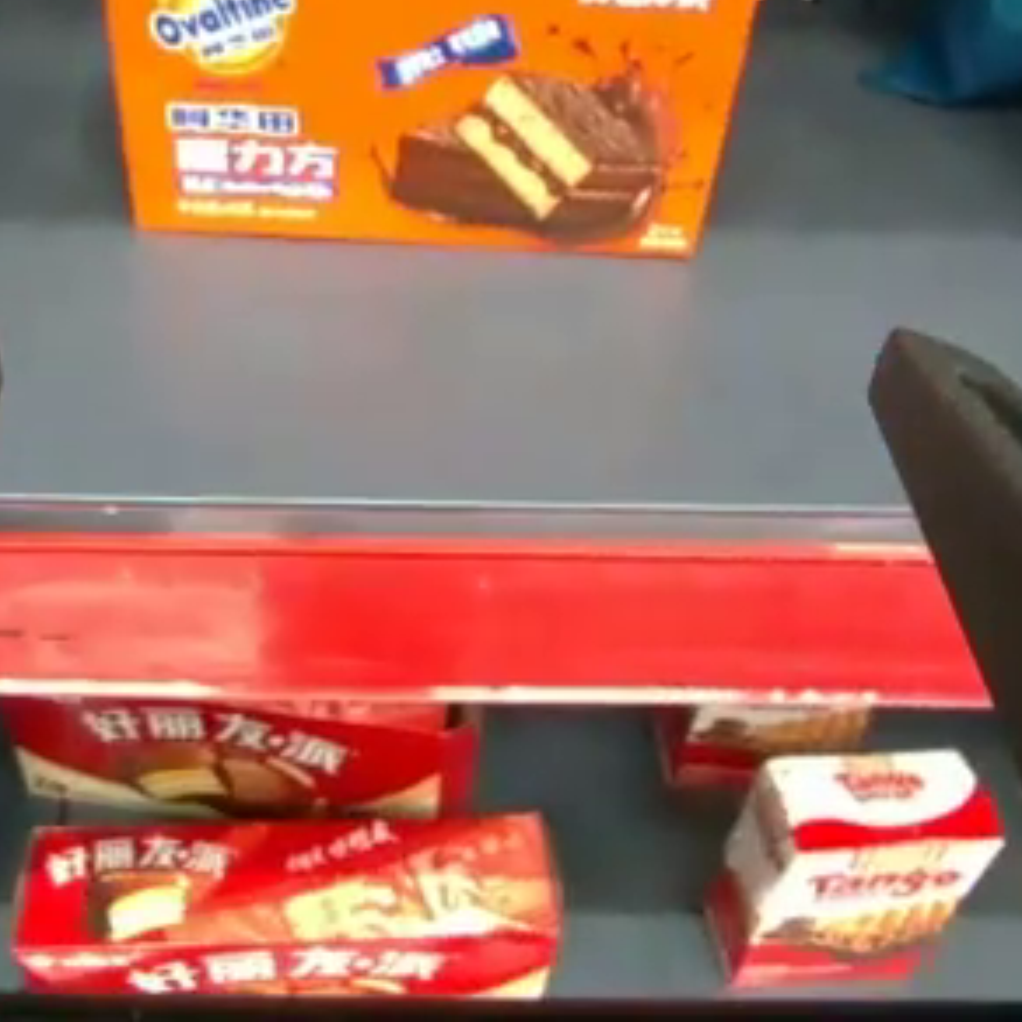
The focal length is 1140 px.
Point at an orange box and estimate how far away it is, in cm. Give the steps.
Location: (425, 54)
Edges: (112, 49), (738, 71)
Size in the image = sqrt((738 - 112)^2 + (71 - 49)^2) = 626 px
Actual size ≈ 17.5 cm
Distance from the camera = focal length * actual size / size in the image = 1140 * 17.5 / 626 = 31.9 cm
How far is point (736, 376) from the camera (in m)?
0.31
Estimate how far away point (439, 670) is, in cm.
28.2
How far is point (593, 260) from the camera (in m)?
0.35
